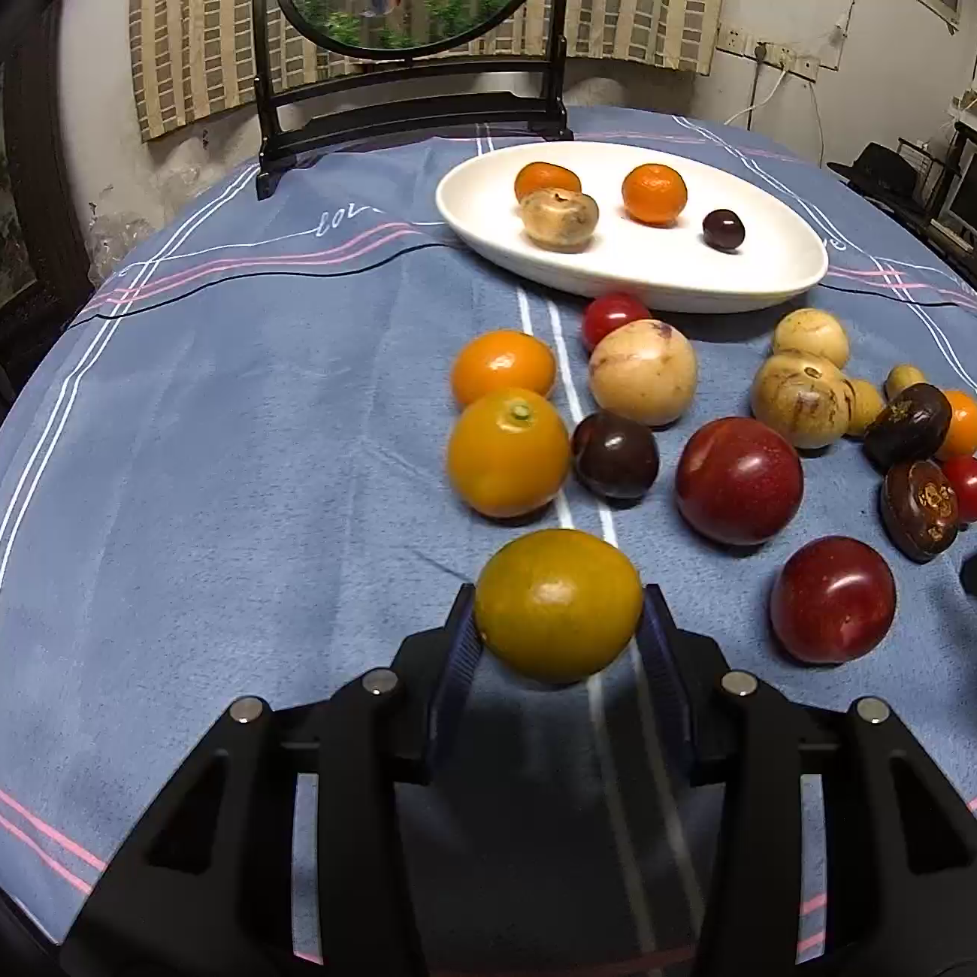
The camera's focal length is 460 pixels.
is the black wooden stand near <408, 113> farther from the camera than the white oval plate near <769, 260> or closer? one word please
Answer: Farther.
Which direction, right or left, gets the black wooden stand near <408, 113> over to the yellow-orange citrus fruit near <558, 606>?
Answer: Right.
Up or down in the image: which way must the black wooden stand near <408, 113> move to reach the yellow-orange citrus fruit near <558, 606>?
Answer: Down.
Compared with 3.2 in, is the yellow-orange citrus fruit near <558, 606> narrower? Reply YES or NO.
Answer: YES.
